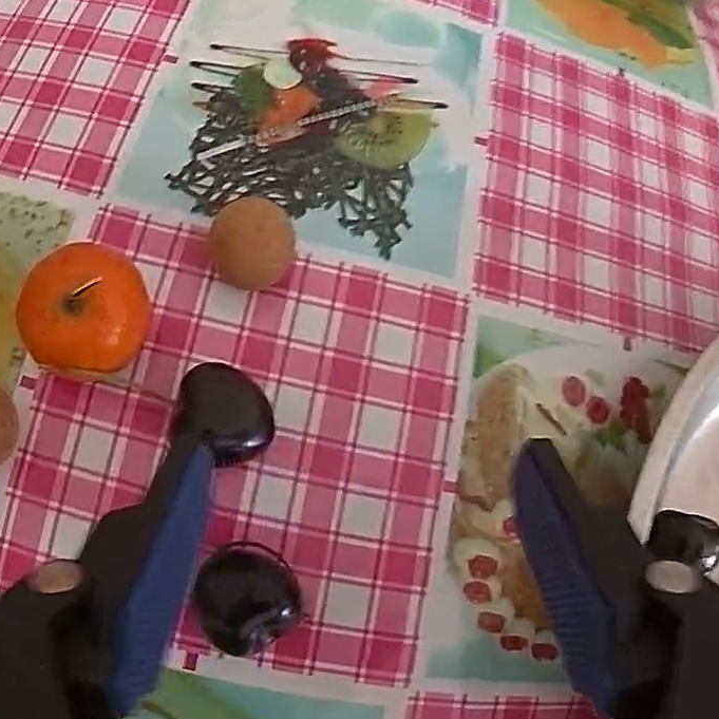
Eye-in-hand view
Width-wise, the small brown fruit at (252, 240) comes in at 1.0 inches.
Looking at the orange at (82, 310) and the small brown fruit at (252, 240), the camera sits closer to the orange.
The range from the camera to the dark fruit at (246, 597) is 5.7 inches.
